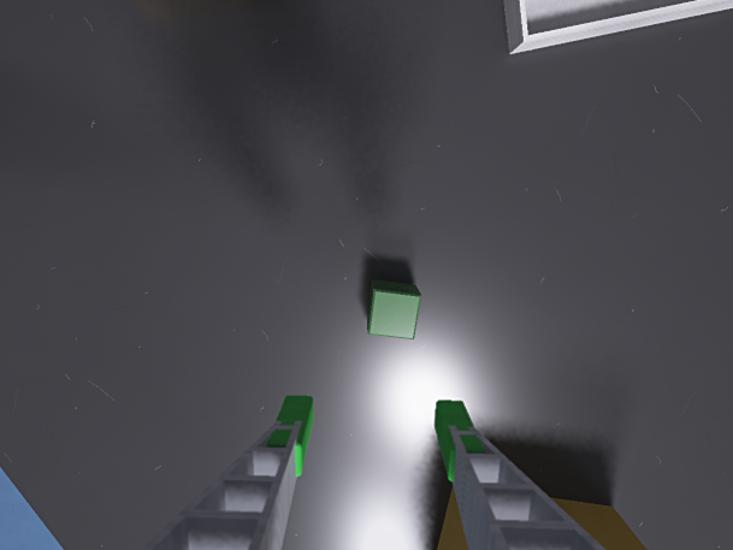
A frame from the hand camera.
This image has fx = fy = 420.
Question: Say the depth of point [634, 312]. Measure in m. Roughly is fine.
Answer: 0.24 m.

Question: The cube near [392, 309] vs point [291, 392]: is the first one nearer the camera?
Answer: Yes.

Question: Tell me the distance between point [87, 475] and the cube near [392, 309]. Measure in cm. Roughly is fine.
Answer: 21 cm.

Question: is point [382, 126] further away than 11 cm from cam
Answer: Yes.

